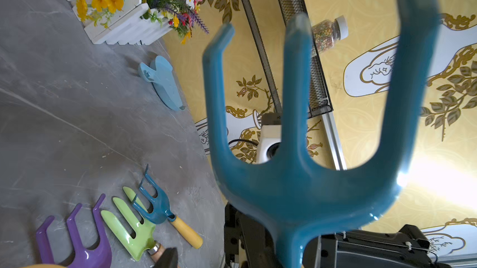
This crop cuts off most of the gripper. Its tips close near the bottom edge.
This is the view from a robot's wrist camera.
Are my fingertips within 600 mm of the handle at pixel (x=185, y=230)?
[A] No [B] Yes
B
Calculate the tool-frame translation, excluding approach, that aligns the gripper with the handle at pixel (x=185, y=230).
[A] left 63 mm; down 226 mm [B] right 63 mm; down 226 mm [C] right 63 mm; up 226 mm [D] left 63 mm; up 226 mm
A
